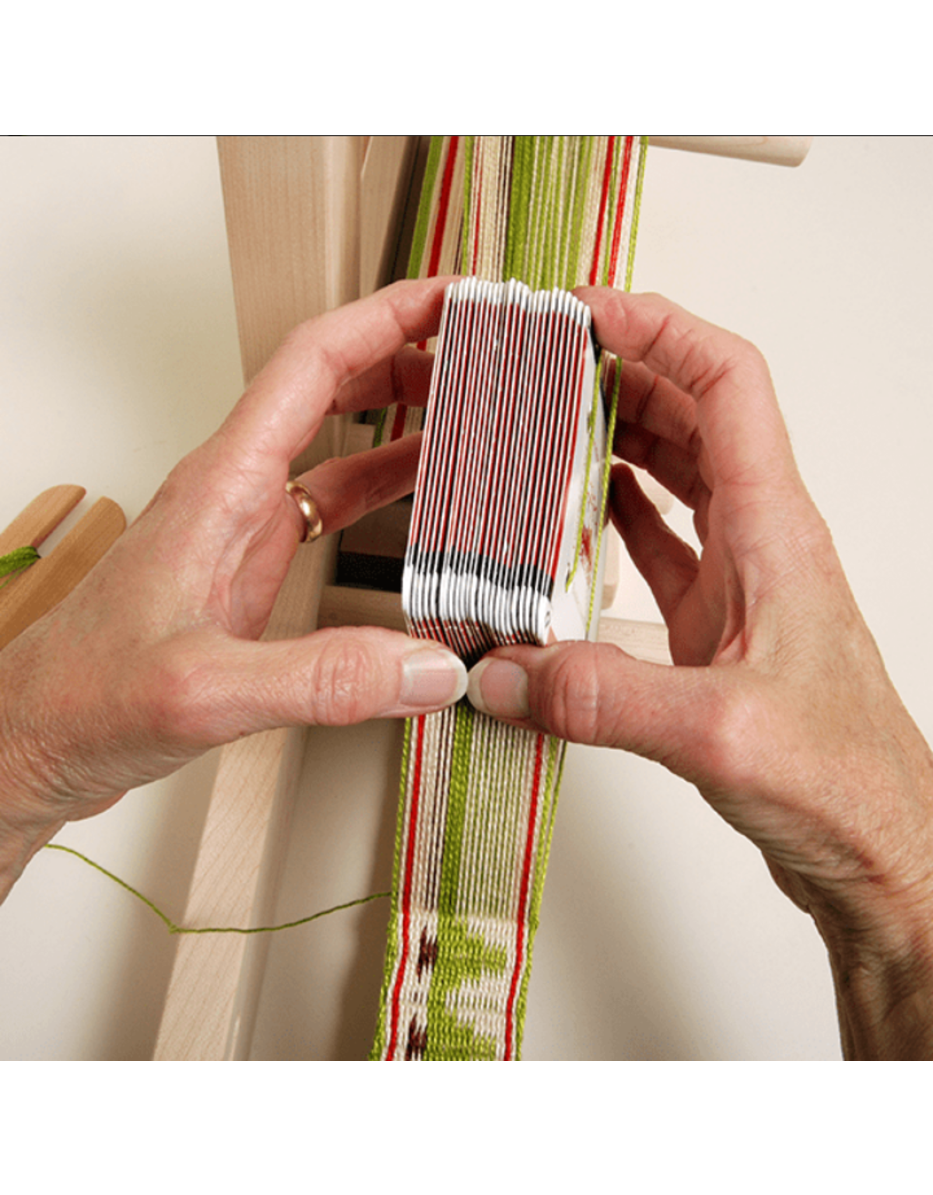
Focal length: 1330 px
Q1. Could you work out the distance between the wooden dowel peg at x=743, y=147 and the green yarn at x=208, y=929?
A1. around 28.5 centimetres

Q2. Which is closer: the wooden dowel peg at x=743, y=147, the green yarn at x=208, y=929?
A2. the green yarn

